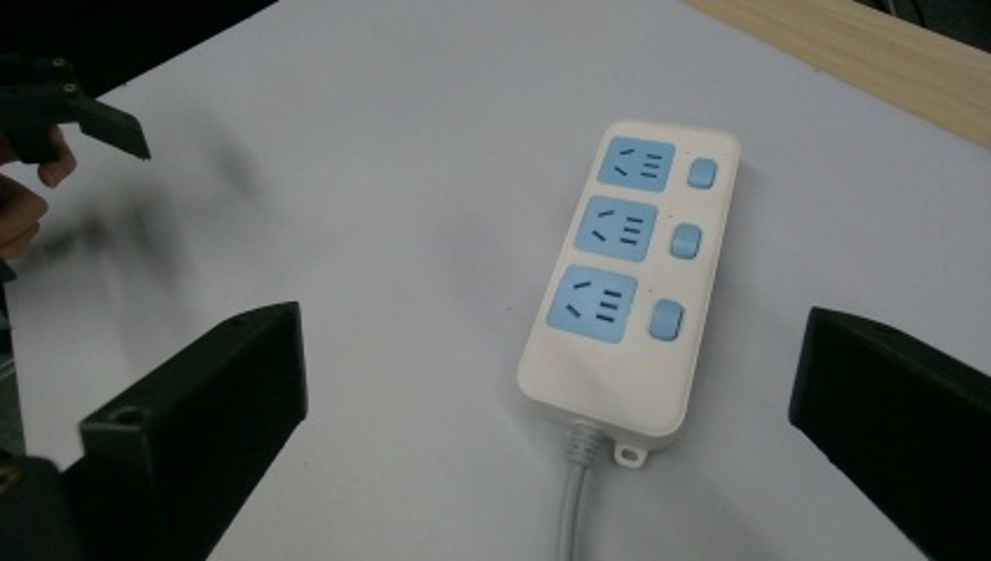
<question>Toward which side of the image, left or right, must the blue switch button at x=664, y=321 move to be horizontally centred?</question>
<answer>Left.</answer>
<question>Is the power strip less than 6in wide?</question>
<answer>Yes.</answer>
